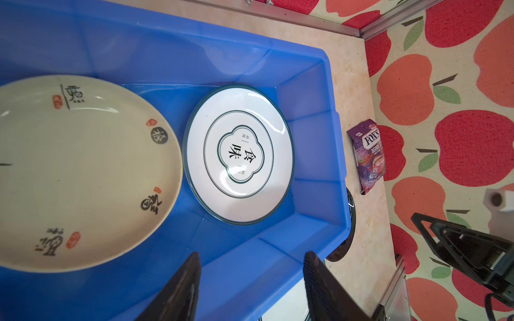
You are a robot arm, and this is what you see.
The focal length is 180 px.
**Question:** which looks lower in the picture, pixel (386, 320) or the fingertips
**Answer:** pixel (386, 320)

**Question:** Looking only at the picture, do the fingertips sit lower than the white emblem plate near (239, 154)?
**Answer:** yes

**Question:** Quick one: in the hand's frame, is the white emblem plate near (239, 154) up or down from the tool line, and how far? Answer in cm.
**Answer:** down by 2.3

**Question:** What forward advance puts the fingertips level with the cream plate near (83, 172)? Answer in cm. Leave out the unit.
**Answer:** 7.6

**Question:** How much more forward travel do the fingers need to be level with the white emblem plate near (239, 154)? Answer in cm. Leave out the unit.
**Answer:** 16.7

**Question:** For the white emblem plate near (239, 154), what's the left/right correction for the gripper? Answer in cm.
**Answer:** left by 1.7

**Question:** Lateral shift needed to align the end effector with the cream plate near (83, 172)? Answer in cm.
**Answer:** left by 14.8

